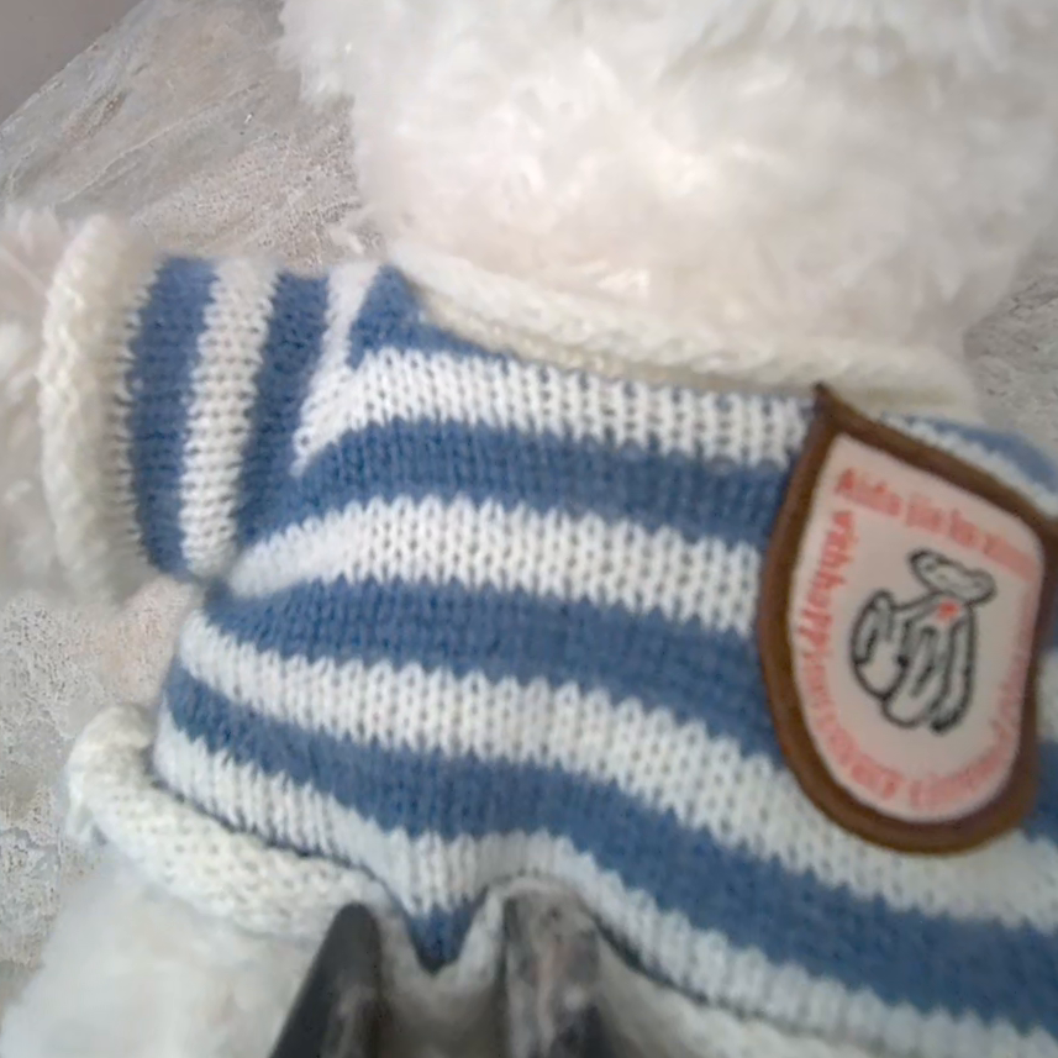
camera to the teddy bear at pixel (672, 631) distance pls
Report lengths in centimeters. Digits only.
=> 8.0
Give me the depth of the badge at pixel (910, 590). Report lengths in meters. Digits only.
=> 0.079
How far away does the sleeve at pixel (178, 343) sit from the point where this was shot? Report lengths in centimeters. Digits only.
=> 9.5
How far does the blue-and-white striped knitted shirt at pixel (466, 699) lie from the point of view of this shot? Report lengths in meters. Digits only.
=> 0.082
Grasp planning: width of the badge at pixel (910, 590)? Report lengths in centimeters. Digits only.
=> 2.8
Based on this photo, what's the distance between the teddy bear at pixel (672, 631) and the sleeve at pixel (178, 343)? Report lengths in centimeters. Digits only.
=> 6.1
